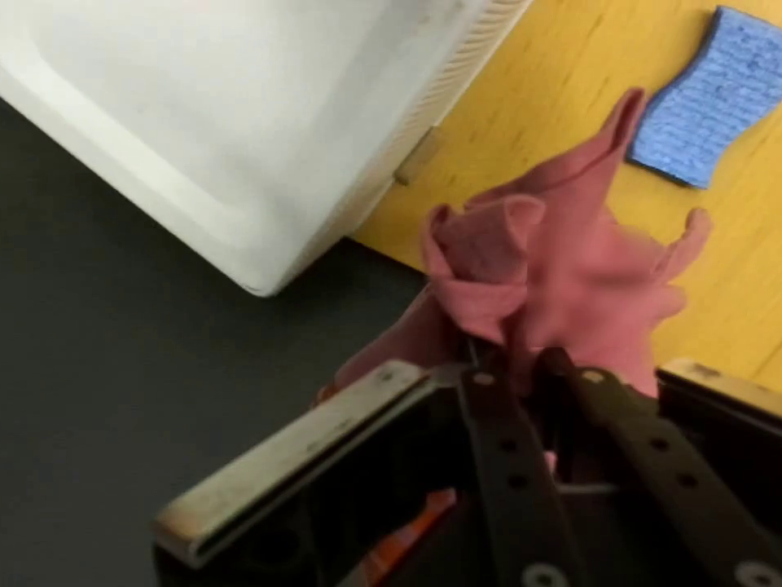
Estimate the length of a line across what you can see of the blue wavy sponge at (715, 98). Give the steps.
True size ~ 6.4 cm
Edges: (679, 72), (752, 125)
Size in pixels = sqrt((752 - 679)**2 + (125 - 72)**2) = 90 px
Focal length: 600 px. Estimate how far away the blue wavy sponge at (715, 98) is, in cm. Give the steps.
Distance = focal length * true size / size in pixels = 600 * 6.4 / 90 = 42.7 cm
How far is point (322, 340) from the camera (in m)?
0.61
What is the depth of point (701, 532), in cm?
8.4
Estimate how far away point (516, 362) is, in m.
0.15
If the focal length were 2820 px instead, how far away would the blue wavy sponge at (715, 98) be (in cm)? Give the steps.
Distance = focal length * true size / size in pixels = 2820 * 6.4 / 90 = 200.5 cm
